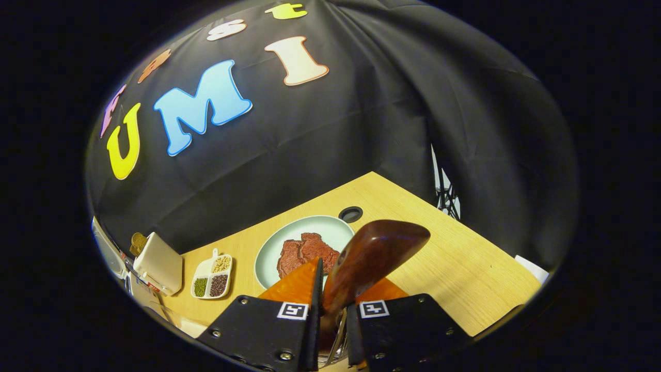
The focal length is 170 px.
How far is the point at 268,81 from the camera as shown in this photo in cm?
39.9

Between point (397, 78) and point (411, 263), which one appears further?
point (397, 78)

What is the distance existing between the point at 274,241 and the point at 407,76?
2.263ft

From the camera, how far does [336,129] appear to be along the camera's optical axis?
1.701ft

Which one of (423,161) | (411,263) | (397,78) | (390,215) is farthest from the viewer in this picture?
(423,161)

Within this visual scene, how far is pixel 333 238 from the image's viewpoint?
0.973 feet

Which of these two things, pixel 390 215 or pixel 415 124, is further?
pixel 415 124

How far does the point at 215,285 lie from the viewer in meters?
0.243

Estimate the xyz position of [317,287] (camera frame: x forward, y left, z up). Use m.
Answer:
(0.089, 0.009, -0.071)

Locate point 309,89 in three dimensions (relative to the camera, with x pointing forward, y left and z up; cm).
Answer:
(44.7, 7.3, 37.5)

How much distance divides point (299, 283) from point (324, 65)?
64.8cm

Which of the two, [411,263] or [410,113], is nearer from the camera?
[411,263]

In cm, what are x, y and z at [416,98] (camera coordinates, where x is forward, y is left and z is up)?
(45.6, -30.5, 37.3)

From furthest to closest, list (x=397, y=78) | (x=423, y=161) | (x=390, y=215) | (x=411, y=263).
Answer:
(x=423, y=161), (x=397, y=78), (x=390, y=215), (x=411, y=263)

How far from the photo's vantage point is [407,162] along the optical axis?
0.584 m

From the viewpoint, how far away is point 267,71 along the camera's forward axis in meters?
0.380

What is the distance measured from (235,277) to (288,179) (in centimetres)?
38.0

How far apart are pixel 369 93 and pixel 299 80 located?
0.812ft

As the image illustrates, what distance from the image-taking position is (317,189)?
0.581 metres

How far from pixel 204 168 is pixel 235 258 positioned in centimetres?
34.3

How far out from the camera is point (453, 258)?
0.601 feet

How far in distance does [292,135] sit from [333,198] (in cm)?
26.1

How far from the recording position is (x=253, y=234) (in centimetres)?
41.8
